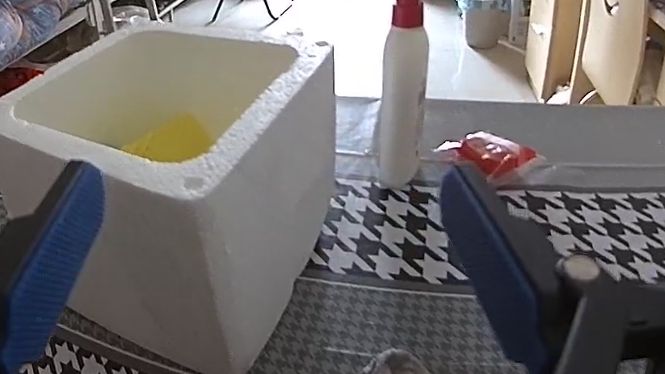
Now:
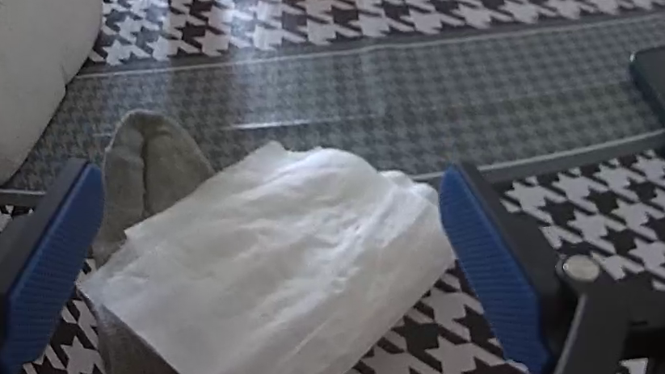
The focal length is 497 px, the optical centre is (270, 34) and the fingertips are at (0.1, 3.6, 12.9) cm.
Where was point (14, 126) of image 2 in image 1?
[256, 334]
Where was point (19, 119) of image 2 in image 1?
[260, 328]
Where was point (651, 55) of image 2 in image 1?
out of view
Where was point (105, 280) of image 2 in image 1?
out of view
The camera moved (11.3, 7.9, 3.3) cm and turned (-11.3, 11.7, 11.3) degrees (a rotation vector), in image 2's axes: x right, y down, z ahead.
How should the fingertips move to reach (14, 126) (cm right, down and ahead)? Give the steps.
Match in image 1: (256, 334)
Lens distortion: too large to triangulate
Depth by eye ≈ 25.2 cm
Right of the camera ≈ -14.5 cm
Down from the camera ≈ 5.2 cm
From the fingertips = (right, down, depth) − fingertips = (-14.5, 5.2, 25.2) − (0.1, 3.6, 12.9) = (-14.6, 1.6, 12.3) cm
Between the fingers? no
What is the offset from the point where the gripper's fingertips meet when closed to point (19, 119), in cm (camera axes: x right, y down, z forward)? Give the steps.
Match in image 1: (260, 328)
Lens distortion: too large to triangulate
Depth by eye ≈ 25.6 cm
Right of the camera ≈ -14.4 cm
Down from the camera ≈ 4.8 cm
From the fingertips = (right, down, depth) − fingertips = (-14.4, 4.8, 25.6) − (0.1, 3.6, 12.9) = (-14.5, 1.2, 12.7) cm
Between the fingers? no
